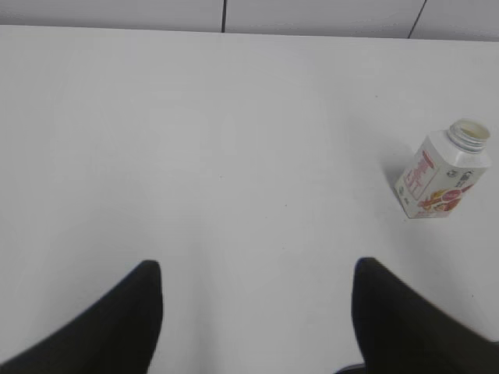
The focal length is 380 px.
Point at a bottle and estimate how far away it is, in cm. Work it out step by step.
Location: (443, 171)
Endpoints: (405, 214), (481, 123)
Span in the image = sqrt((481 - 405)^2 + (214 - 123)^2) = 119 px
True span: about 12.9 cm
Depth = focal length * true span / span in the image = 380 * 12.9 / 119 = 41.2 cm
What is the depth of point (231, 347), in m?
0.34
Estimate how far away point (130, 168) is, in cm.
46.4
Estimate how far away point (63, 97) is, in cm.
53.8
